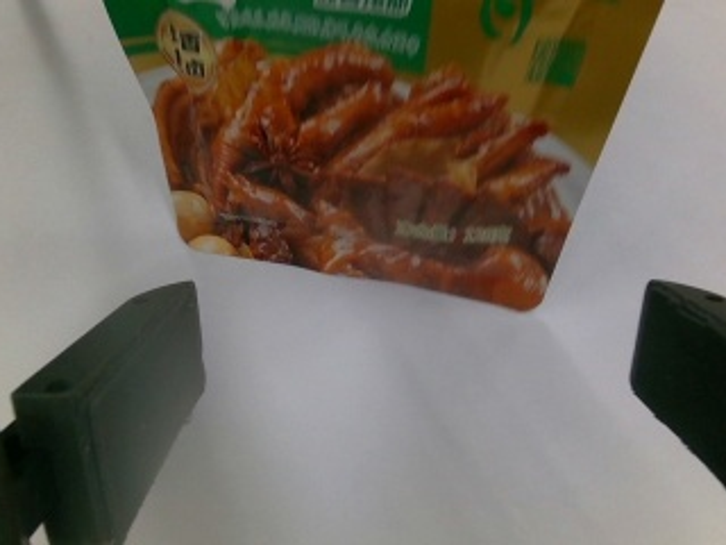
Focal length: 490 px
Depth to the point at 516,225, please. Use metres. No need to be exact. 0.18 metres
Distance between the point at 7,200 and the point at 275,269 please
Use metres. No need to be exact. 0.15 metres
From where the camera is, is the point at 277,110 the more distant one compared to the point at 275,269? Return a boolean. False
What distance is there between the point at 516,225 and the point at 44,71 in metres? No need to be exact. 0.29 metres
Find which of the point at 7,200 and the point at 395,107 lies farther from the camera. The point at 7,200
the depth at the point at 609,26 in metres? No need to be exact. 0.13 metres
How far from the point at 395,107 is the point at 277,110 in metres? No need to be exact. 0.04 metres
